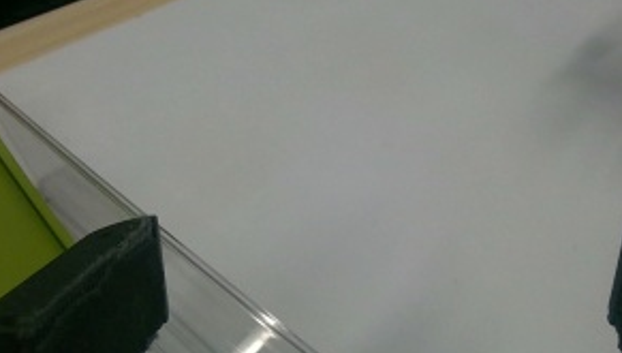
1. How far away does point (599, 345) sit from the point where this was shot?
About 0.200 meters.
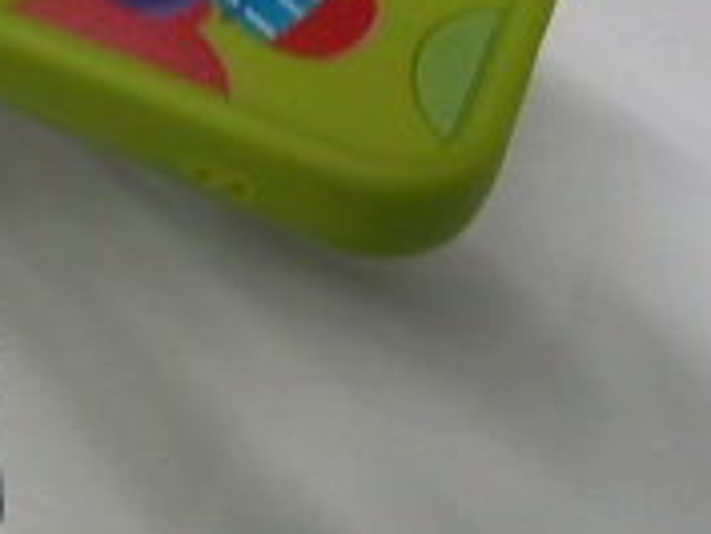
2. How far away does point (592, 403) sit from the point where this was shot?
About 0.152 meters.
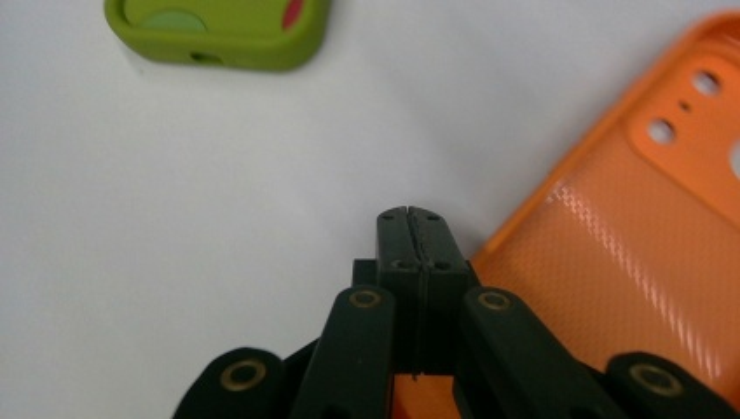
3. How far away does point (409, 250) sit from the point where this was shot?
About 0.081 meters.
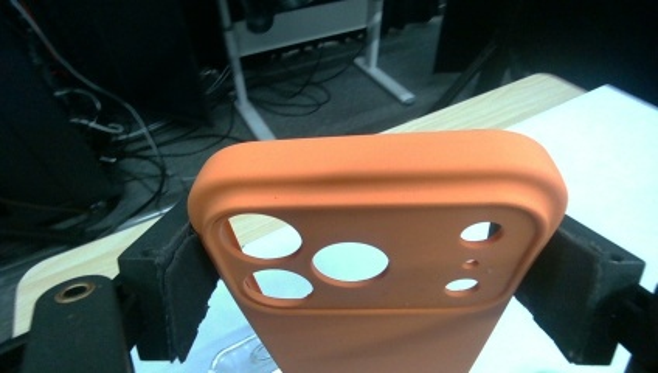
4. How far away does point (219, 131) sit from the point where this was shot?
About 1.518 meters.
